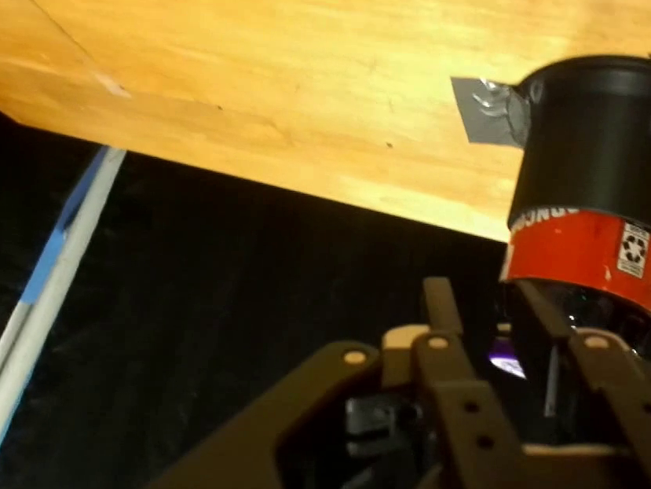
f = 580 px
estimated depth of pixel <548, 197>: 25.7cm
camera range to pixel <577, 273>: 24.0cm
depth at pixel <237, 66>: 37.6cm
farthest of pixel <7, 173> and pixel <383, 413>: pixel <7, 173>
pixel <449, 314> depth: 14.4cm
camera range to pixel <608, 125>: 25.1cm
pixel <237, 66> / pixel <383, 413> distance: 30.6cm
pixel <577, 273> → pixel <548, 197> length: 3.9cm
